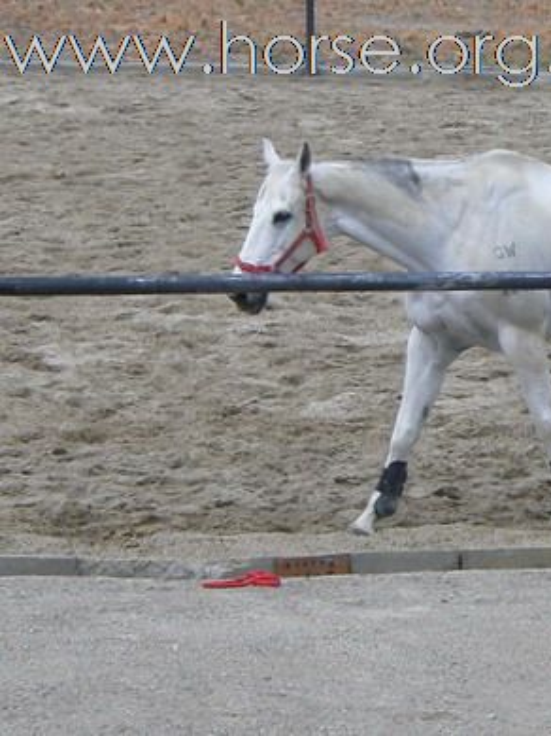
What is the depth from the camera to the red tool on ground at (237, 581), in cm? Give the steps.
Opposite edges: (202, 582), (281, 579)
True size across the line of sight ≈ 25.3 cm
Size in pixels = √((281 - 202)² + (582 - 579)²) = 79 px
Focal length ≈ 4830 px
Distance = focal length · true size / size in pixels = 4830 · 25.3 / 79 = 1546.8 cm
